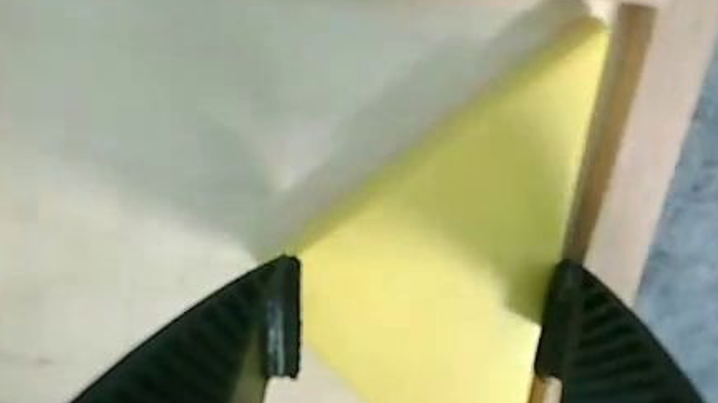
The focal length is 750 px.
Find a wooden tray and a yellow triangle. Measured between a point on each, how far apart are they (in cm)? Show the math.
Wooden tray: pixel (148, 63), depth: about 11.7 cm
Yellow triangle: pixel (426, 272), depth: about 12.0 cm
Offset across the image: about 5.5 cm
Depth offset = 12.0 - 11.7 = 0.3 cm
Total distance = sqrt(offset across the image^2 + depth offset^2) = sqrt(5.5^2 + 0.3^2) = 5.5 cm
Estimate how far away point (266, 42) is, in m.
0.12
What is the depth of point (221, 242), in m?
0.13
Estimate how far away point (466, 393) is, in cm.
12.8
